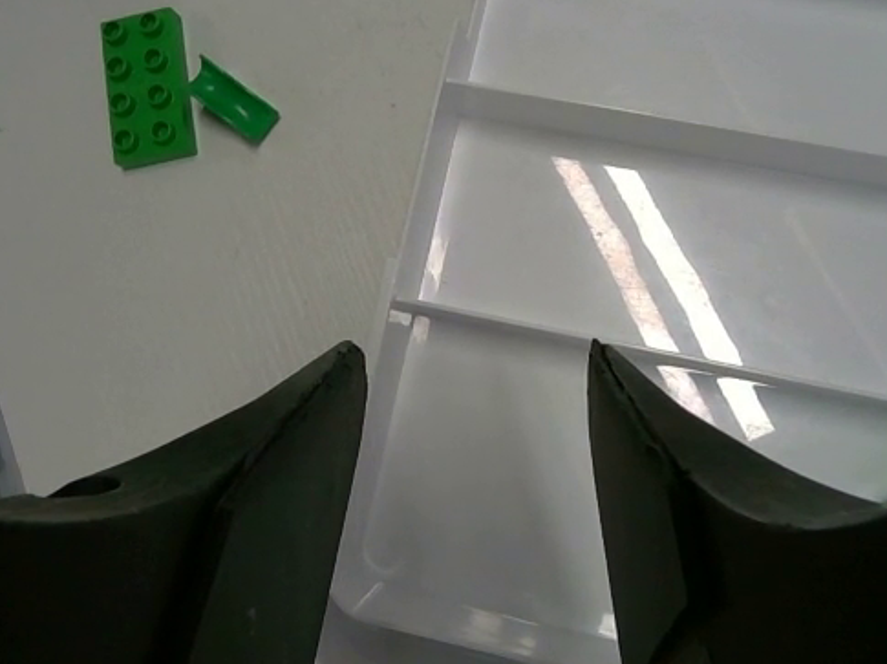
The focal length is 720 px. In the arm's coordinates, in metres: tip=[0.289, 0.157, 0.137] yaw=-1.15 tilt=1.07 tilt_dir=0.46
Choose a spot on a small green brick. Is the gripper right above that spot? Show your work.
Small green brick: pixel (145, 61)
Where the gripper would land: (510, 383)
Offset right in the image ≈ -0.152 m
Offset up in the image ≈ 0.130 m
Image right, in the arm's axes = (cos(yaw), sin(yaw)) = (cos(-1.15), sin(-1.15)) = (0.408, -0.913)
Image up, in the arm's axes = (-sin(yaw), cos(yaw)) = (0.913, 0.408)
Move = offset right * image right + offset up * image up = -0.152 * (0.408, -0.913) + 0.130 * (0.913, 0.408) = (0.057, 0.192) m
Goal = tip + move = (0.289, 0.157) + (0.057, 0.192) = (0.346, 0.349) m
Length of the move = sqrt(0.057^2 + 0.192^2) = 0.200 m
Lined up (within 0.02 m)? 0.200 >= 0.02, so no
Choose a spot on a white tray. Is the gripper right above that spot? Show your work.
White tray: pixel (770, 152)
Where the gripper would land: (510, 383)
Offset right in the image ≈ 0.099 m
Offset up in the image ≈ 0.086 m
Image right, in the arm's axes = (cos(yaw), sin(yaw)) = (cos(-1.15), sin(-1.15)) = (0.408, -0.913)
Image up, in the arm's axes = (-sin(yaw), cos(yaw)) = (0.913, 0.408)
Move = offset right * image right + offset up * image up = 0.099 * (0.408, -0.913) + 0.086 * (0.913, 0.408) = (0.119, -0.055) m
Goal = tip + move = (0.289, 0.157) + (0.119, -0.055) = (0.408, 0.102) m
Length of the move = sqrt(0.119^2 + (-0.055)^2) = 0.131 m
Lined up (within 0.02 m)? 0.131 >= 0.02, so no
